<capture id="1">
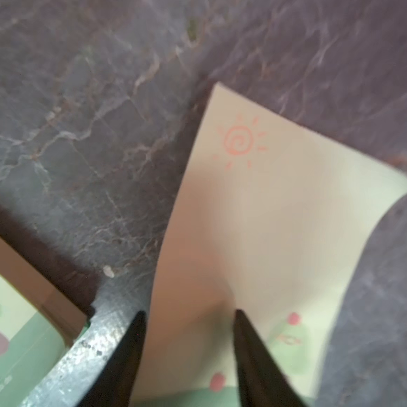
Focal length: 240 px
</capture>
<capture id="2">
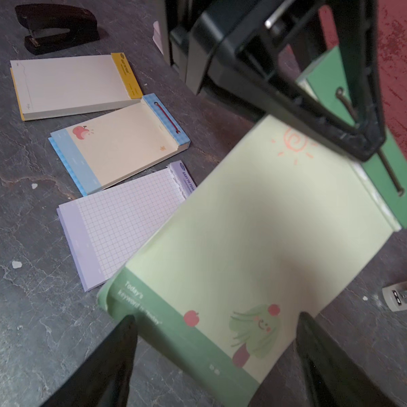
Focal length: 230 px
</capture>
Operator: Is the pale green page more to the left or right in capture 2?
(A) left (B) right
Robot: B
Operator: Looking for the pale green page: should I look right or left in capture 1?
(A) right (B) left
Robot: A
